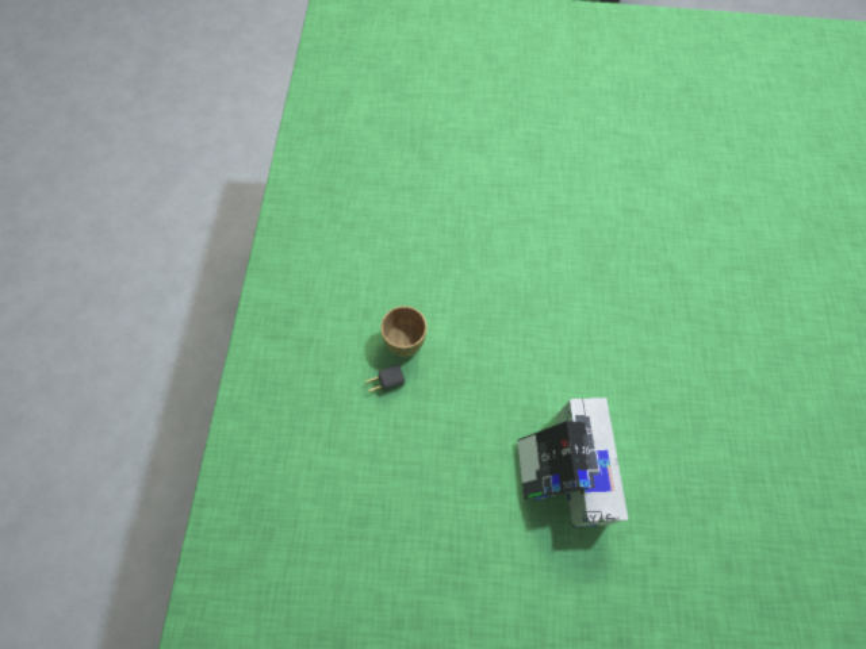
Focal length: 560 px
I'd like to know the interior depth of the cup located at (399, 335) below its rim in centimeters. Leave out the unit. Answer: 4.2
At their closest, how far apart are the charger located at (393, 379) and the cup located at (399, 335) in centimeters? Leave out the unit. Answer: 1.3
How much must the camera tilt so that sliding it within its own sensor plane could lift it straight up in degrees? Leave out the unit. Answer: 65
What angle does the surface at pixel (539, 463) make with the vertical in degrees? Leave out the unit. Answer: 25
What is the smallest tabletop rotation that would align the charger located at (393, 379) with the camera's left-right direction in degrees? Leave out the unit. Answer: 21
